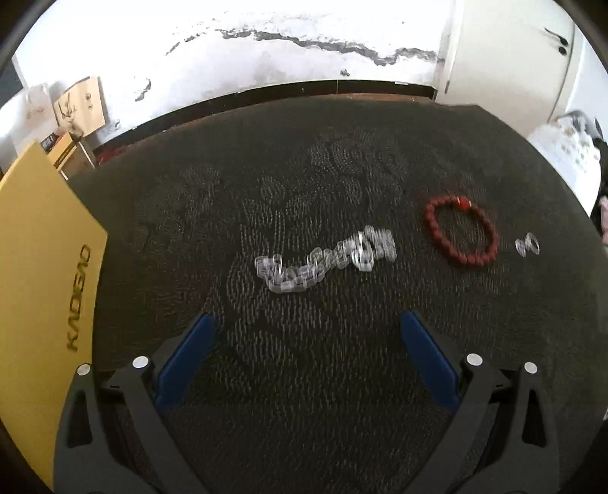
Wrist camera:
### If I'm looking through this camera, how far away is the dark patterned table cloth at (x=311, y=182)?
17.2 cm

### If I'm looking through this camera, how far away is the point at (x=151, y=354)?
10.4 cm

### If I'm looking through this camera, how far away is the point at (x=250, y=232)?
14.8 cm

